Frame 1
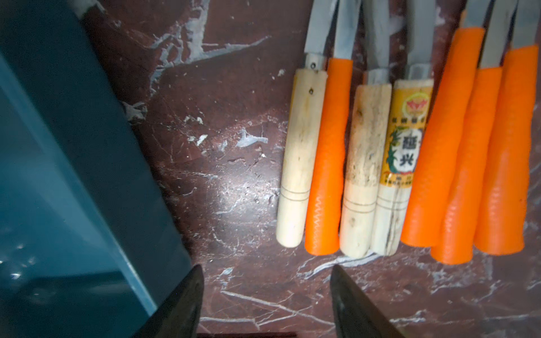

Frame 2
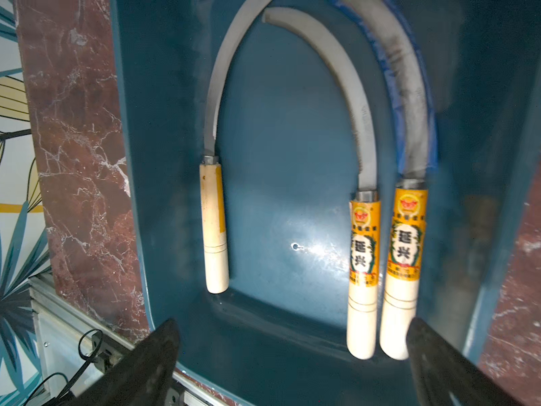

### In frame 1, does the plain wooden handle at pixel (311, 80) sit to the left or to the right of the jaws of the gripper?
Right.

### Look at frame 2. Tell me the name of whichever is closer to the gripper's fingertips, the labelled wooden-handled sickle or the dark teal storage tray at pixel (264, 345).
The dark teal storage tray.

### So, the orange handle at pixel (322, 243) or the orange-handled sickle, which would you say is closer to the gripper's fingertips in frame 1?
The orange handle.

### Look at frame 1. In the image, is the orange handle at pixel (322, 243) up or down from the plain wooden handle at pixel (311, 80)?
Down.

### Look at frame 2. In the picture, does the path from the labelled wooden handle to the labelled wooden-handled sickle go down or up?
Up.

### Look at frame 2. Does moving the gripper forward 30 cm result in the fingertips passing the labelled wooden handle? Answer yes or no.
Yes.

